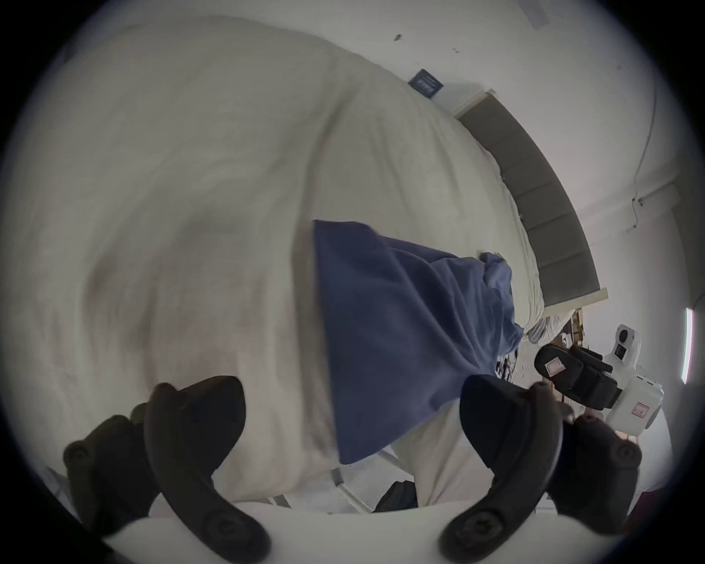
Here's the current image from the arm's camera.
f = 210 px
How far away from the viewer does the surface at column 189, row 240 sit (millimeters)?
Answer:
Roughly 108 mm.
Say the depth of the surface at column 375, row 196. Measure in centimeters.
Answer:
Roughly 22.0 cm.
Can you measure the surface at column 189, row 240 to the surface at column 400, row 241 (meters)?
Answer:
Roughly 0.195 m.
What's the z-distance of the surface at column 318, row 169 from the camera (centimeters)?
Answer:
Roughly 18.3 cm.
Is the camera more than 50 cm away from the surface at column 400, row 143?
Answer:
No.
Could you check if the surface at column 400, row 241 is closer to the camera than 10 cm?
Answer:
No.
